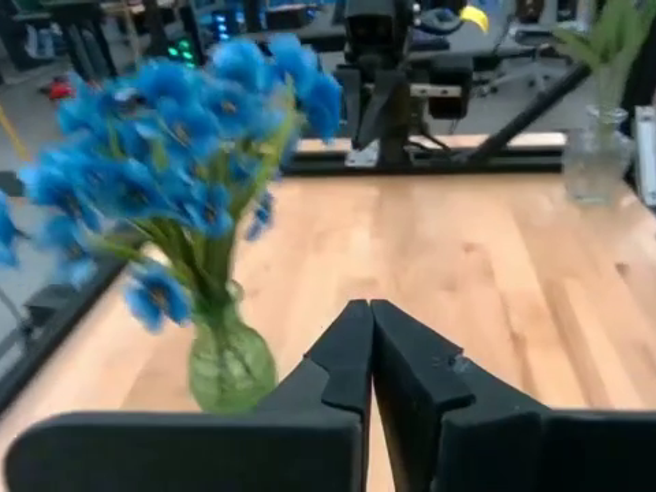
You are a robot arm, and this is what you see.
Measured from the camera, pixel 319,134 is 27.2 cm away.
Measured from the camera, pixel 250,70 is 24.0 cm away.
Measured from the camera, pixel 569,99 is 66.3 cm away.
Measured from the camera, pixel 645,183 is 65.5 cm away.
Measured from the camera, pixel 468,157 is 77.6 cm away.
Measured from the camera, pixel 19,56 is 503.6 cm away.
